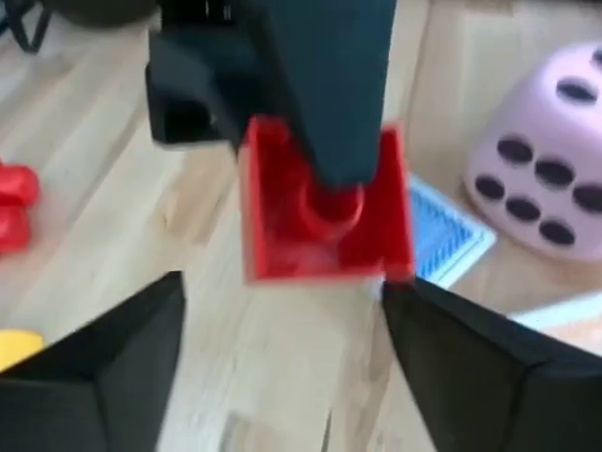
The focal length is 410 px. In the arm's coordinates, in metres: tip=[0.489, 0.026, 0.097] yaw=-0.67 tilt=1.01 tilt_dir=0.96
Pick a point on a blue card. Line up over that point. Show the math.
Blue card: at (445, 235)
Where the gripper would land: (292, 293)
Offset right in the image ≈ 0.082 m
Offset up in the image ≈ 0.072 m
Image right, in the arm's axes = (cos(yaw), sin(yaw)) = (cos(-0.67), sin(-0.67)) = (0.784, -0.621)
Image up, in the arm's axes = (-sin(yaw), cos(yaw)) = (0.621, 0.784)
Move = offset right × image right + offset up × image up = 0.082 × (0.784, -0.621) + 0.072 × (0.621, 0.784) = (0.109, 0.006) m
Goal = tip + move = (0.489, 0.026) + (0.109, 0.006) = (0.598, 0.032) m
Length of the move = √(0.109² + 0.006²) = 0.109 m
Lined up to begin with (within 0.02 m)? 0.109 ≥ 0.02, so no
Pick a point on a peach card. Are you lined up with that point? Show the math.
Peach card: at (595, 313)
Where the gripper would land: (292, 293)
Offset right in the image ≈ 0.139 m
Offset up in the image ≈ 0.028 m, ignoring height (the point only appears below the landing spot because of the viewpoint)
Image right, in the arm's axes = (cos(yaw), sin(yaw)) = (cos(-0.67), sin(-0.67)) = (0.784, -0.621)
Image up, in the arm's axes = (-sin(yaw), cos(yaw)) = (0.621, 0.784)
Move = offset right × image right + offset up × image up = 0.139 × (0.784, -0.621) + 0.028 × (0.621, 0.784) = (0.126, -0.064) m
Goal = tip + move = (0.489, 0.026) + (0.126, -0.064) = (0.615, -0.038) m
Length of the move = √(0.126² + (-0.064)²) = 0.141 m
Lined up (within 0.02 m)? 0.141 ≥ 0.02, so no
